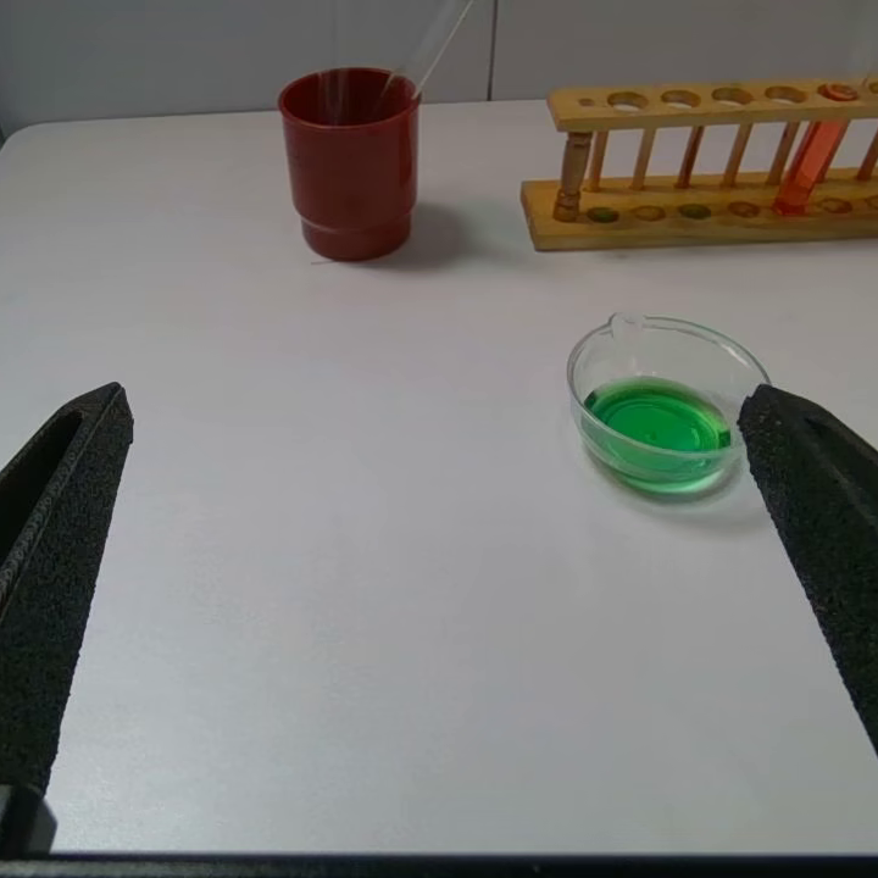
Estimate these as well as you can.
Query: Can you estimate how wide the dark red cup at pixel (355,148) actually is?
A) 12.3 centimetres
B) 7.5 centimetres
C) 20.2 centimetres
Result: B)
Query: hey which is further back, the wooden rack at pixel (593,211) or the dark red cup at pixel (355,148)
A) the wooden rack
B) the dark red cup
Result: A)
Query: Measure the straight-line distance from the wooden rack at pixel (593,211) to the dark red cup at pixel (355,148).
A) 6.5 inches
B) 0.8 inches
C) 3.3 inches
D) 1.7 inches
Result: A)
